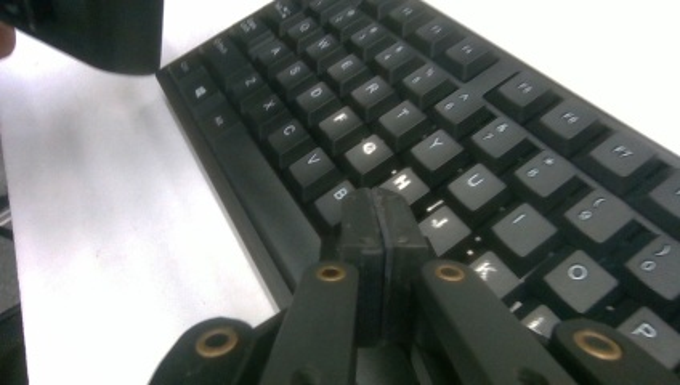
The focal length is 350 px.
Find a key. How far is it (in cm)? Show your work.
Position in the image: (446, 231)
Endpoints: (427, 216), (458, 247)
Size in the image = sqrt((458 - 427)^2 + (247 - 216)^2) = 44 px
Real size: about 1.3 cm
Depth = focal length * real size / size in the image = 350 * 1.3 / 44 = 10.3 cm
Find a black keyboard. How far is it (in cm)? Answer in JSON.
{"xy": [340, 97], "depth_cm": 14.7}
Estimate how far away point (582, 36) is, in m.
0.17
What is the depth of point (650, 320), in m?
0.09
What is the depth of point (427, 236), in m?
0.11
